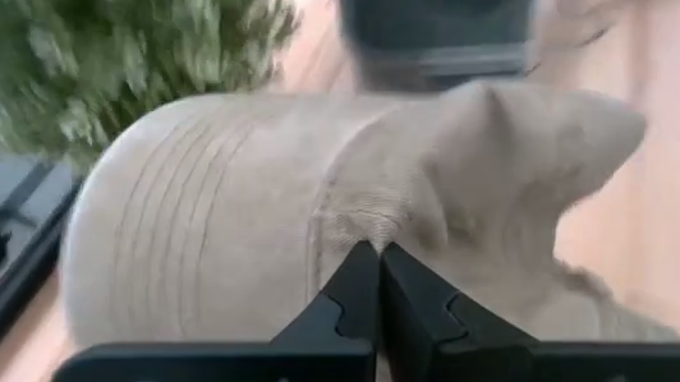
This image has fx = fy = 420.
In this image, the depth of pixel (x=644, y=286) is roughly 27.1 centimeters.
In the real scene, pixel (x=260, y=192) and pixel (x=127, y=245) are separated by 4.7 centimeters, point to point.
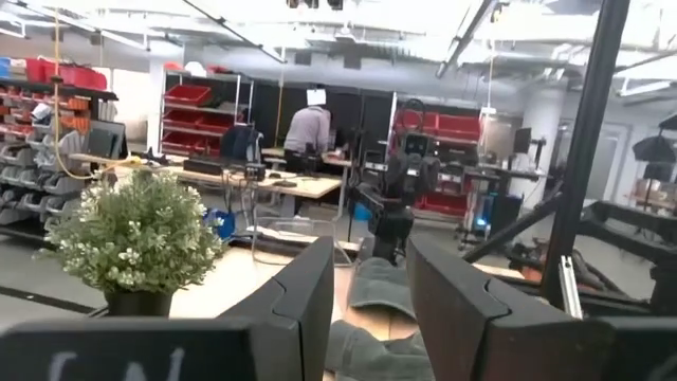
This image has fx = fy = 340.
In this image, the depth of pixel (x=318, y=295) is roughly 7.6 centimeters.
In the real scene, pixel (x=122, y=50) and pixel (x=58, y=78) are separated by 253.3 centimeters, point to point.
